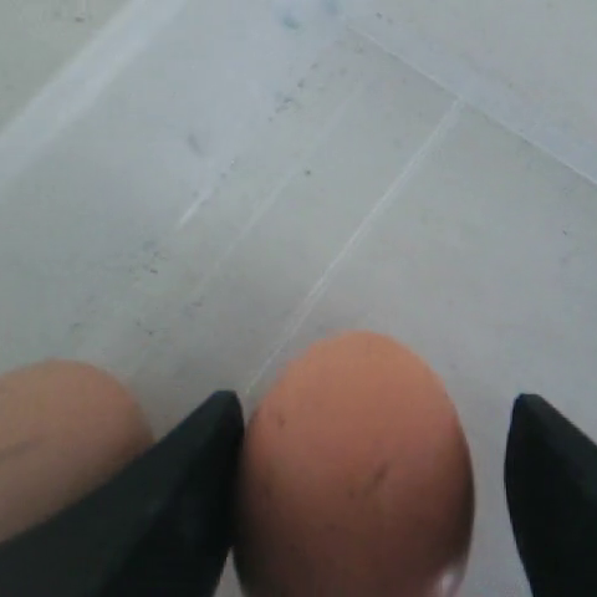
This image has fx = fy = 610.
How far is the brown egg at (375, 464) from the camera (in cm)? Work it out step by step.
True size ≈ 3.8 cm
Opposite edges: (241, 464), (470, 464)
Size in the image = 470 − 241 = 229 px
Distance = focal length × true size / size in the image = 610 × 3.8 / 229 = 10.1 cm
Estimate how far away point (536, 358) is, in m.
0.149
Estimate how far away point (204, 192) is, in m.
0.155
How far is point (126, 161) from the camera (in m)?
0.157
